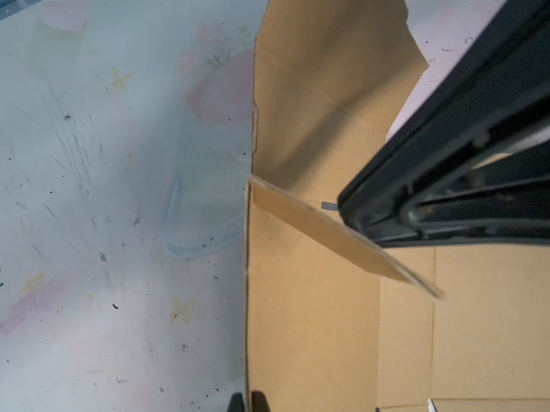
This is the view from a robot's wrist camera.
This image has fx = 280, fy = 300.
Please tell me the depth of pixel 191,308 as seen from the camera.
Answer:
Around 9.1 in
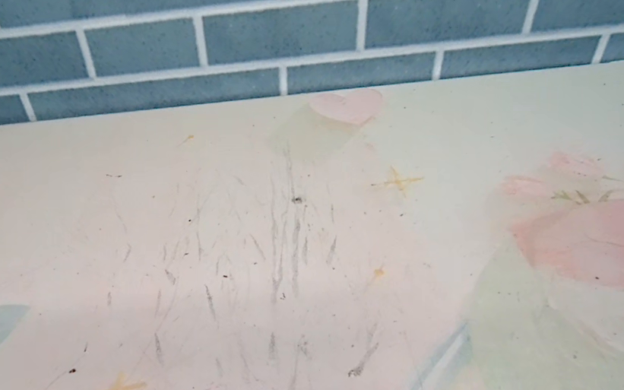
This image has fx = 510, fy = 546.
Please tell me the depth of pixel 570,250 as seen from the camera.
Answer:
Around 10.9 in
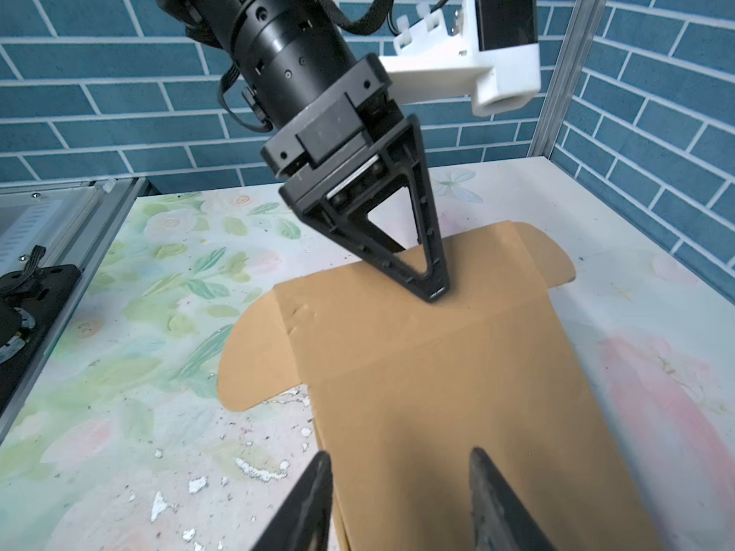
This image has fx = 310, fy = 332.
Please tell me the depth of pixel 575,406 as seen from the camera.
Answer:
Around 6.0 in
